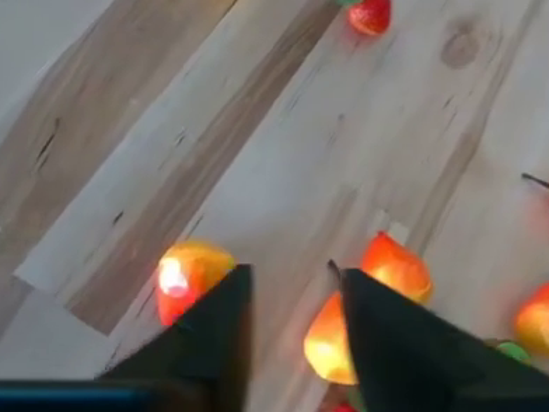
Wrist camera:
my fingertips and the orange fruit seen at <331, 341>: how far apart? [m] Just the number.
0.071
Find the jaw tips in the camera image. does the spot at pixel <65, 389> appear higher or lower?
lower
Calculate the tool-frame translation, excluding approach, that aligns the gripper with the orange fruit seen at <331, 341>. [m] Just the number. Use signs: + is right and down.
0.019, 0.049
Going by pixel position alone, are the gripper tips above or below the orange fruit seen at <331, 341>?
above
